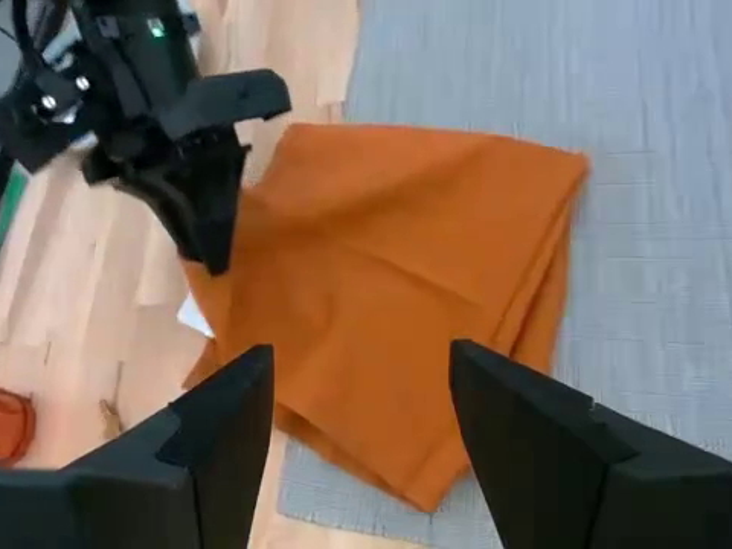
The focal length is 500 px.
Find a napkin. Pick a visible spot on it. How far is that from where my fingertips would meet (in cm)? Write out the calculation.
Where the fingertips would meet: at (364, 365), depth ≈ 11.0 cm
Napkin: at (406, 305), depth ≈ 32.5 cm
Forward = object depth − fingertip depth = 32.5 − 11.0 = 21.5 cm
Right of the fingertips ≈ 4.8 cm
Down from the fingertips ≈ -0.2 cm
Straight-line distance = √(forward² + right² + down²) = √(21.5² + 4.8² + (-0.2)²) = 22.0 cm
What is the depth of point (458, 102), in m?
0.394
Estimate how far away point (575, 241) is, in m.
0.328
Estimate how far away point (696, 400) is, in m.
0.277
